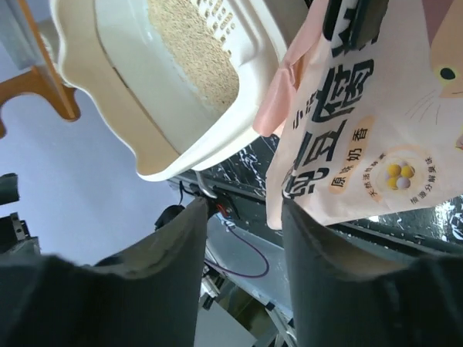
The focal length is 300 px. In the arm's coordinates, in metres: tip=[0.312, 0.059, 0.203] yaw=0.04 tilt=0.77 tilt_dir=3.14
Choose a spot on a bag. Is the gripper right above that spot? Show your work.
Bag: pixel (386, 135)
Spot straight below the gripper: (282, 174)
Gap right in the image ≈ 0.030 m
Gap up in the image ≈ 0.013 m
Image right, in the arm's axes = (cos(yaw), sin(yaw)) = (cos(0.04), sin(0.04)) = (0.999, 0.040)
Image up, in the arm's axes = (-sin(yaw), cos(yaw)) = (-0.040, 0.999)
Move = gap right × image right + gap up × image up = 0.030 × (0.999, 0.040) + 0.013 × (-0.040, 0.999) = (0.029, 0.014) m
Target = tip + move = (0.312, 0.059) + (0.029, 0.014) = (0.341, 0.073) m
Length of the move = √(0.029² + 0.014²) = 0.032 m
Lined up (within 0.02 m)? 0.032 ≥ 0.02, so no
